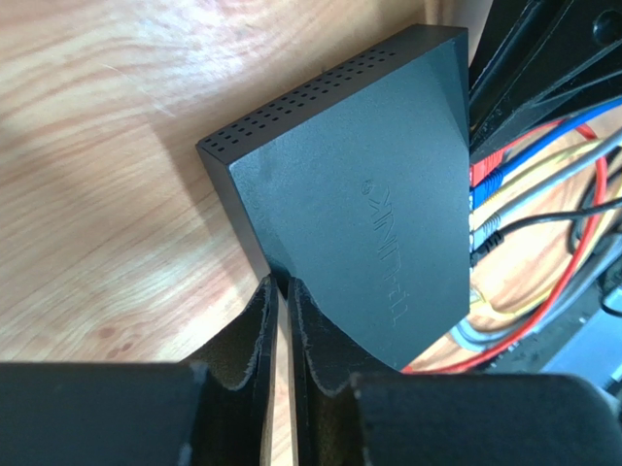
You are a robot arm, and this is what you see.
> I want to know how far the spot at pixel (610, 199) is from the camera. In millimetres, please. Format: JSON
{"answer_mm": 352}
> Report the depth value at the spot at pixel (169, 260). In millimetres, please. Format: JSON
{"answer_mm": 151}
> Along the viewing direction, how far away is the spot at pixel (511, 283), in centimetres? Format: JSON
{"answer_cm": 34.3}
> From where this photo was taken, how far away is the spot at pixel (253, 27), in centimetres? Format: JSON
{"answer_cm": 13.1}
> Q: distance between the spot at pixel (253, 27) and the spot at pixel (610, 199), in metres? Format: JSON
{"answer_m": 0.344}
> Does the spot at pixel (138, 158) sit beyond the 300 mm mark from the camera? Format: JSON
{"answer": false}
